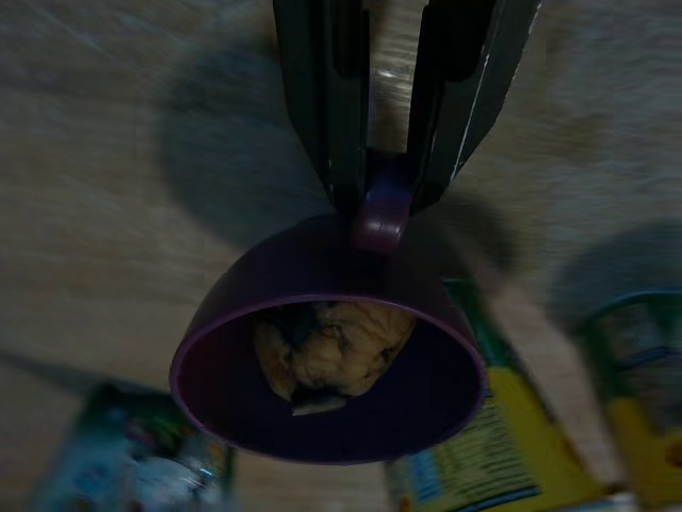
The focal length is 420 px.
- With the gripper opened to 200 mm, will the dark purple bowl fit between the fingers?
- yes
